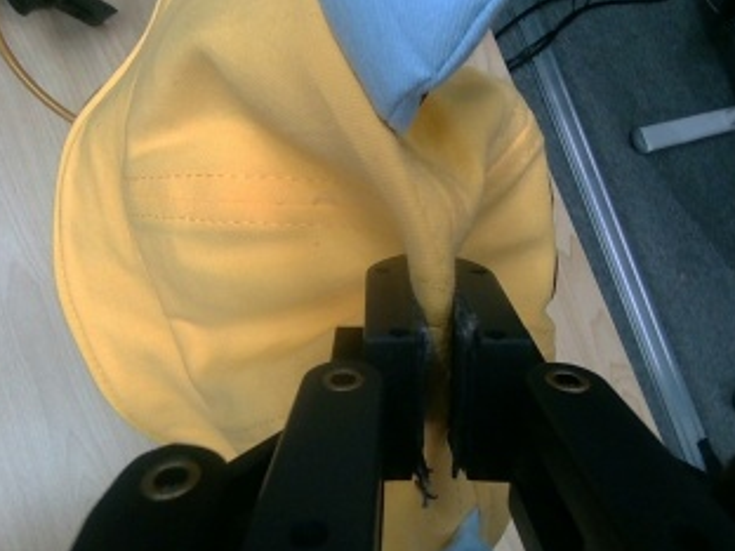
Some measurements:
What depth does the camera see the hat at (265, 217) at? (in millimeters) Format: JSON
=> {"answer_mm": 128}
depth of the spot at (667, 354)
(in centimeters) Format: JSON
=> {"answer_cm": 129.3}
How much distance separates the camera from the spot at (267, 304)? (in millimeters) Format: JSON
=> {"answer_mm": 138}
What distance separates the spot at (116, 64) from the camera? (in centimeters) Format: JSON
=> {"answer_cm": 41.3}
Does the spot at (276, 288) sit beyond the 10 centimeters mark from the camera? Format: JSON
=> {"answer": true}
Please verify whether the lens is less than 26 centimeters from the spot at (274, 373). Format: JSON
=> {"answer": true}
